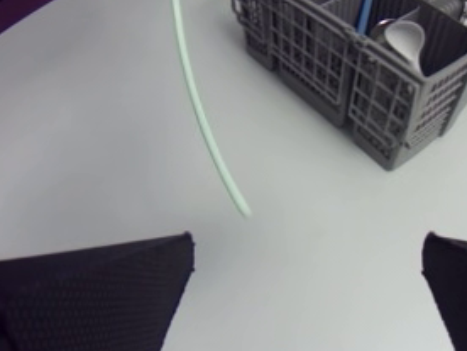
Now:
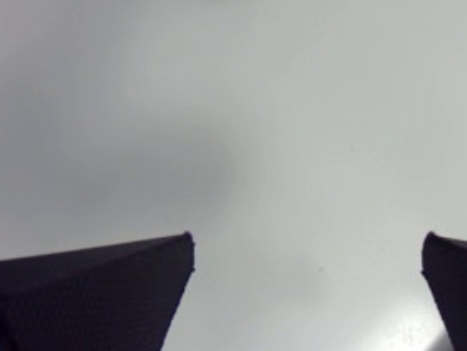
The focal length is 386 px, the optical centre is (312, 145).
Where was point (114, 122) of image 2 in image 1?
[270, 291]
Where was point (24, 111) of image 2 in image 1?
hidden
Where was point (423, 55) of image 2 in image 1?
out of view
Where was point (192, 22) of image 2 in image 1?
[335, 199]
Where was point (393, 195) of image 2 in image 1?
out of view
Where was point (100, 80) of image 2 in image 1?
[253, 250]
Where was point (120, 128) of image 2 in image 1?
[277, 296]
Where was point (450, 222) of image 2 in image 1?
out of view
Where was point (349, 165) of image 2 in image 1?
out of view
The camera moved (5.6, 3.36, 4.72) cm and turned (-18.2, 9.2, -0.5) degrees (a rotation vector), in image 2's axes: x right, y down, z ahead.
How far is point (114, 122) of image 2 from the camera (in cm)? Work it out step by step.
Same point in image 1: (270, 291)
Lens distortion: too large to triangulate
Depth by eye ≈ 23.2 cm
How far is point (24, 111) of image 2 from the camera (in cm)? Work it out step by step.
Same point in image 1: hidden, so can't triangulate
Depth by eye ≈ 22.2 cm
